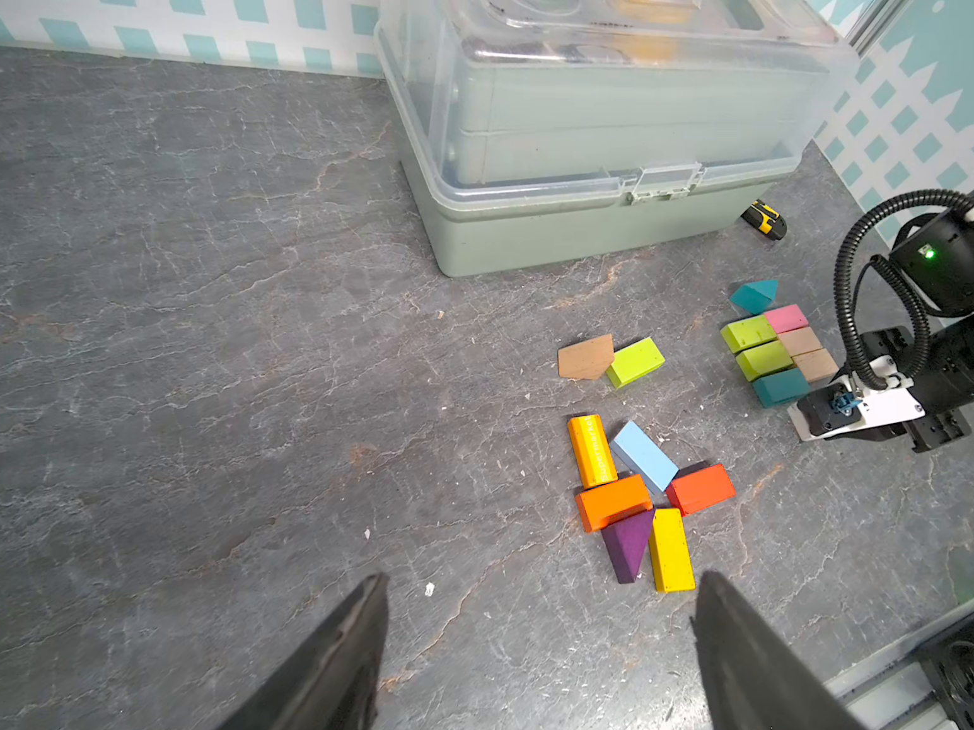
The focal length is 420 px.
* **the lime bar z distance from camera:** 42.1 cm
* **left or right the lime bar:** right
